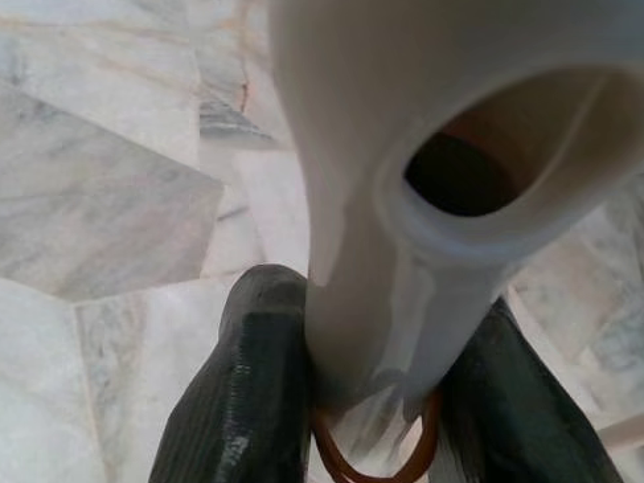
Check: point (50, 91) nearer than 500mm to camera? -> no
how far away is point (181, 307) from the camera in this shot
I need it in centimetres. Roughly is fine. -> 81
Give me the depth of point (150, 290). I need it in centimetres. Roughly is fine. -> 80
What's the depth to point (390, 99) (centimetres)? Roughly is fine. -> 7
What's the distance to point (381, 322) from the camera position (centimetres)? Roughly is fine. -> 6
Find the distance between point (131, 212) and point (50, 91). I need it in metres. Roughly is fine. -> 0.25
